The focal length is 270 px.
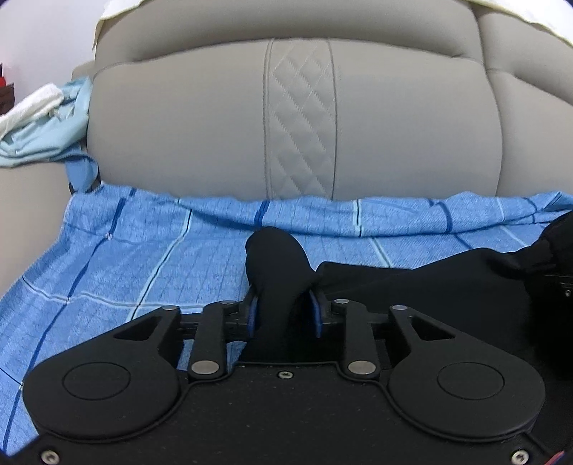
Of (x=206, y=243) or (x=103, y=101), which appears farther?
(x=103, y=101)

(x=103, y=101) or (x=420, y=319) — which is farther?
(x=103, y=101)

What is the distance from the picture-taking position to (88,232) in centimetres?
27.4

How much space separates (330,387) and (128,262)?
0.835 ft

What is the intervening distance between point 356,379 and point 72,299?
10.35 inches

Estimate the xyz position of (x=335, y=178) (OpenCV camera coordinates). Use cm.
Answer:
(5.9, -5.6, 31.3)

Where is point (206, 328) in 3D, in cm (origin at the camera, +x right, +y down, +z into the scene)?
(-2.6, 3.3, 7.8)

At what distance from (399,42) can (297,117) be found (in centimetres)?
20.4

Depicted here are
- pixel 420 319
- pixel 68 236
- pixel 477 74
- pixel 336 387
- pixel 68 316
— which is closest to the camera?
pixel 336 387

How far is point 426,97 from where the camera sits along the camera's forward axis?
0.29 m

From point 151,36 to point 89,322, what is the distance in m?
0.39

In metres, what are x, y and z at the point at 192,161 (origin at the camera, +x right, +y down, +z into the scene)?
(-0.118, -0.080, 0.315)

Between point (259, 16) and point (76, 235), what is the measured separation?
0.38 meters

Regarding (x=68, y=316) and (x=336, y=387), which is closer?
(x=336, y=387)

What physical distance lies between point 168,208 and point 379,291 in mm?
257

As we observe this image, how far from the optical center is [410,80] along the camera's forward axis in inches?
11.14

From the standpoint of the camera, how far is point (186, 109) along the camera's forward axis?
30.1cm

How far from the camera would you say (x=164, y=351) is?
0.07 metres

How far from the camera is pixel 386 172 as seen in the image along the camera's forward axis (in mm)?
308

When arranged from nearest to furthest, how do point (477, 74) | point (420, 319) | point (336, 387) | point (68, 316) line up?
point (336, 387), point (420, 319), point (68, 316), point (477, 74)

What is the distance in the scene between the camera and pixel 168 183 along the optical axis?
0.33 metres

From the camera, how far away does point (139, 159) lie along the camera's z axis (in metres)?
0.32

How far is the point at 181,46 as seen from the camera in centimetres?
30.4
